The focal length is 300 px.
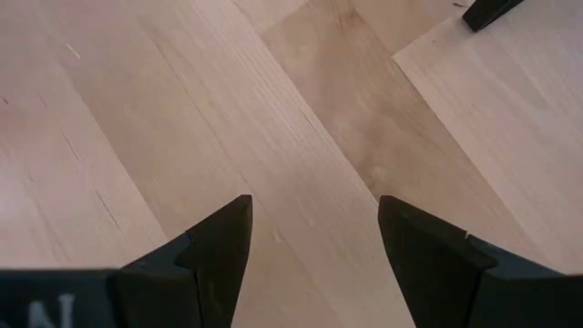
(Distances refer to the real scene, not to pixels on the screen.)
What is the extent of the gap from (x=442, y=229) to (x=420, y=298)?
0.020m

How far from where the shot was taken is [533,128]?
0.456 feet

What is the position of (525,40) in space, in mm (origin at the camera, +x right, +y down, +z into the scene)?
(116, -61, 143)

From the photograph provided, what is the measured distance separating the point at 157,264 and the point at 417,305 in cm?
6.9

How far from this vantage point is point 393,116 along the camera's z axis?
14.3 cm

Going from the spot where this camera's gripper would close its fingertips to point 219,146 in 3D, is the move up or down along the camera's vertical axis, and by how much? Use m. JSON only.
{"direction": "up", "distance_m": 0.028}

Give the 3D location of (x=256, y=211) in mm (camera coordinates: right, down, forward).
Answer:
(-16, 22, 141)

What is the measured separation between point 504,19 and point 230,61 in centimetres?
13.9

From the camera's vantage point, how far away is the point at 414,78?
0.474 feet

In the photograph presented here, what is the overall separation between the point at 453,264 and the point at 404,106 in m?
0.094

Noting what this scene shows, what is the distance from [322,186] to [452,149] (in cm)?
6.5

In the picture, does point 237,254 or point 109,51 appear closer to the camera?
point 237,254

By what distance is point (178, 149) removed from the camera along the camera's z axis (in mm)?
144

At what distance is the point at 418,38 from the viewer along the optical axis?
0.146 meters

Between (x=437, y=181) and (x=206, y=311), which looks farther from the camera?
(x=437, y=181)

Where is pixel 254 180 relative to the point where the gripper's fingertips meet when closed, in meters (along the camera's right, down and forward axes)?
(-0.028, -0.011, 0.033)

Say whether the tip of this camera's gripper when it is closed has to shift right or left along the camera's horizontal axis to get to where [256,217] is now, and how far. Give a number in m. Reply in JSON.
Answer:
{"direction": "left", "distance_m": 0.026}

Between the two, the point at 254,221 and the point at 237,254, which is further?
the point at 254,221

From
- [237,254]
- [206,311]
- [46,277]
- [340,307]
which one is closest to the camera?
[46,277]

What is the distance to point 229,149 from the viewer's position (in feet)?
0.472

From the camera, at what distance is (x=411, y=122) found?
0.142m

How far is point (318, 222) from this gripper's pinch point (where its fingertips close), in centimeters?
3.1

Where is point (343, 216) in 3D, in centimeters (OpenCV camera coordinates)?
(2.6, 2.4, 13.9)

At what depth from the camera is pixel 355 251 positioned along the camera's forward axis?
0.137 metres

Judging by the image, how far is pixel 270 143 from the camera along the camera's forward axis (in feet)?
0.472

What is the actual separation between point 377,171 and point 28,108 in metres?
0.178

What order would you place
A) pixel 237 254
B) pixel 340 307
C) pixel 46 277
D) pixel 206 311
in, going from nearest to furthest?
pixel 46 277, pixel 206 311, pixel 237 254, pixel 340 307
